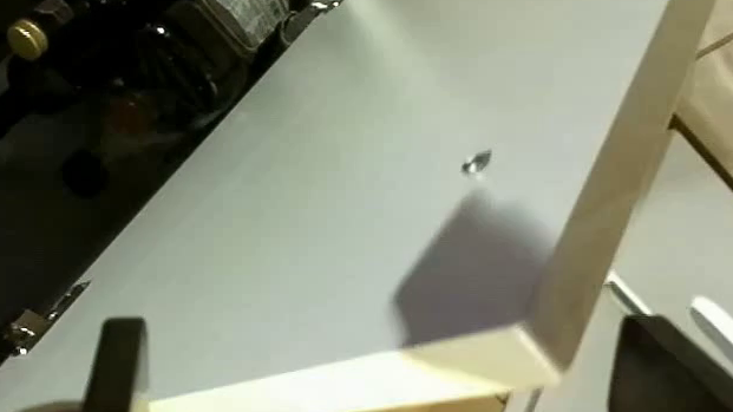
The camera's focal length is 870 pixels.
Q: which one closer to camera, the spot at pixel 285,36 or the spot at pixel 714,189?
A: the spot at pixel 285,36
Q: The spot at pixel 728,54 or the spot at pixel 217,87, which one's closer?
A: the spot at pixel 217,87
Q: Estimate the distance from the camera to the spot at pixel 190,110.
A: about 78.2 centimetres
Q: Measure the straight-line distance from the spot at pixel 217,87 to the spot at pixel 728,54.
A: about 50.3 centimetres
Q: Is the spot at pixel 714,142 less than 200 centimetres out from the lens? Yes or no?
A: yes
Q: The spot at pixel 693,124 — depth?
A: about 98.3 centimetres
Q: Straight-line distance, the spot at pixel 693,124 to the spot at pixel 190,110?
A: about 53.4 centimetres
